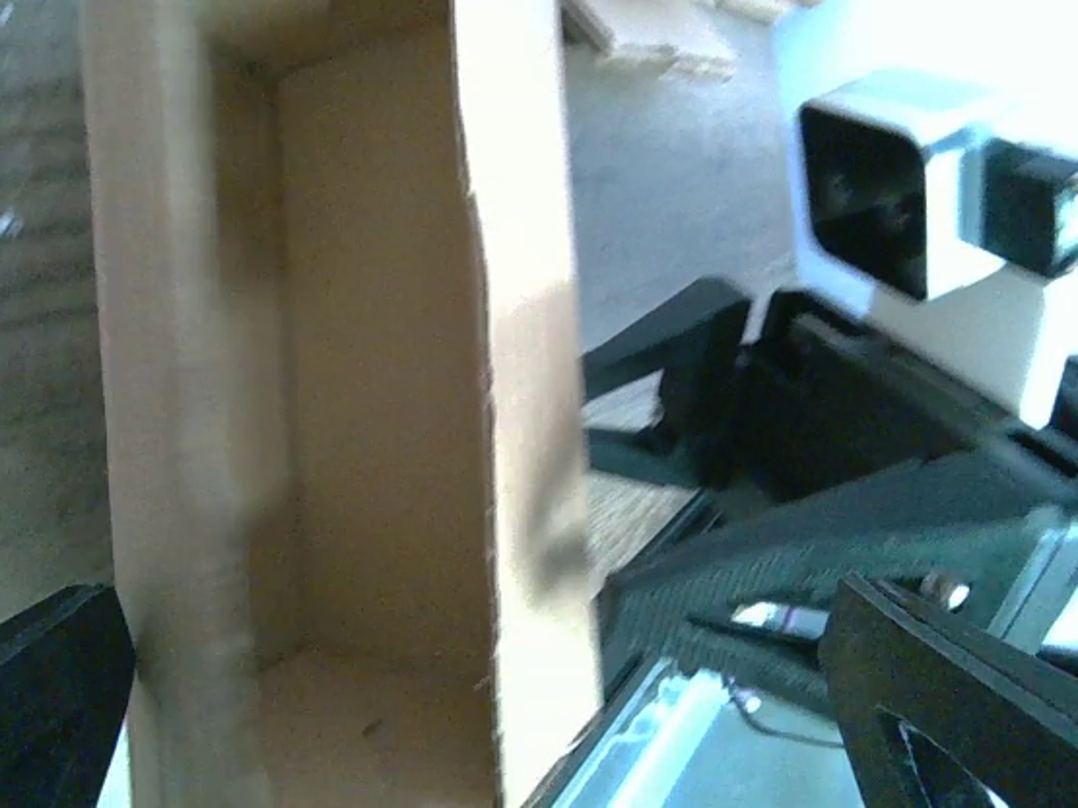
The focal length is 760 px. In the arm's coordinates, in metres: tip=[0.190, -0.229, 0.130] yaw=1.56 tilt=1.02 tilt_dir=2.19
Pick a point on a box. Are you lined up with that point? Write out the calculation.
Box: pixel (323, 88)
Spot straight below the gripper: (44, 537)
Error right in the picture: about 0.043 m
Error up in the picture: about 0.107 m
Picture right, in the arm's axes = (cos(yaw), sin(yaw)) = (cos(1.56), sin(1.56)) = (0.011, 1.000)
Picture up, in the arm's axes = (-sin(yaw), cos(yaw)) = (-1.000, 0.011)
Move = error right * picture right + error up * picture up = 0.043 * (0.011, 1.000) + 0.107 * (-1.000, 0.011) = (-0.107, 0.044) m
Target = tip + move = (0.190, -0.229) + (-0.107, 0.044) = (0.083, -0.185) m
Length of the move = sqrt((-0.107)^2 + 0.044^2) = 0.116 m
Lined up (within 0.02 m)? 0.116 >= 0.02, so no
